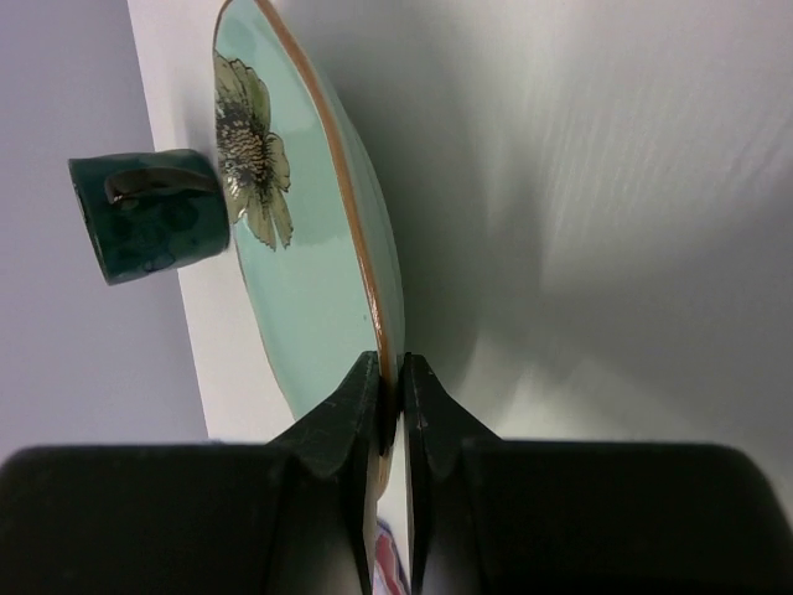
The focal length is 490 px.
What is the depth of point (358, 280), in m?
0.18
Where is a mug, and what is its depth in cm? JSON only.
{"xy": [149, 211], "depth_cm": 31.4}
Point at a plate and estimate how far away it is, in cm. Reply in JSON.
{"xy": [310, 249], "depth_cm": 20.7}
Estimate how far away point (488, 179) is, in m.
0.14
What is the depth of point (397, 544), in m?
0.26
